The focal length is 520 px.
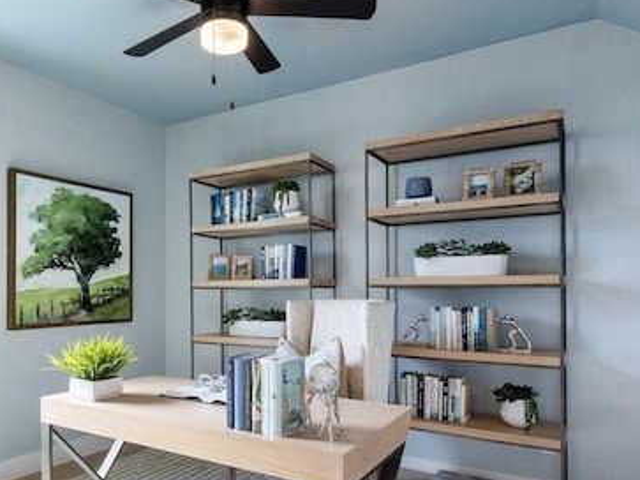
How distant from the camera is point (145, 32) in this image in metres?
2.83

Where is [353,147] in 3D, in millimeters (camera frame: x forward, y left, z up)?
(3641, -198, 607)

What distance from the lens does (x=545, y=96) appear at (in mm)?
3186

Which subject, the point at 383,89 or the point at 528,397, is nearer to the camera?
the point at 528,397

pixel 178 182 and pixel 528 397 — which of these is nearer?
pixel 528 397

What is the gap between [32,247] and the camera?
3111 mm

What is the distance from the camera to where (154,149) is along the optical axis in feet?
13.8

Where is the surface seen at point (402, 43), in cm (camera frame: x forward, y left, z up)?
(317, -44, 110)

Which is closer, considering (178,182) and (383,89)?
(383,89)

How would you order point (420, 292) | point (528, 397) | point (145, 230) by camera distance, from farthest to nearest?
point (145, 230), point (420, 292), point (528, 397)

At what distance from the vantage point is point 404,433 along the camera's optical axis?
1.90 meters

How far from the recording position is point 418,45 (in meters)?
3.21

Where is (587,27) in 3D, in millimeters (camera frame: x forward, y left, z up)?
(3113, -1365, 1096)

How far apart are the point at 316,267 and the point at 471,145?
1235mm

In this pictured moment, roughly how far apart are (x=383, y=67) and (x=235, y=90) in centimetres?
100

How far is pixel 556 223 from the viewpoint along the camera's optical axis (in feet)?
10.1

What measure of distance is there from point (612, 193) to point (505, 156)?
0.56 meters

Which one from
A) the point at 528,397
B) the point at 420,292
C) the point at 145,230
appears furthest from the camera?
the point at 145,230

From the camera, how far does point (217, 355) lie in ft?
12.9

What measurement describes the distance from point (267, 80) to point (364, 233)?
47.4 inches

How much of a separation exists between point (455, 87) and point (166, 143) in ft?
7.55

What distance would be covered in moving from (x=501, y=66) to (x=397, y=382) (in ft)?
6.28

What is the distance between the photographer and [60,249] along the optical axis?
329 centimetres
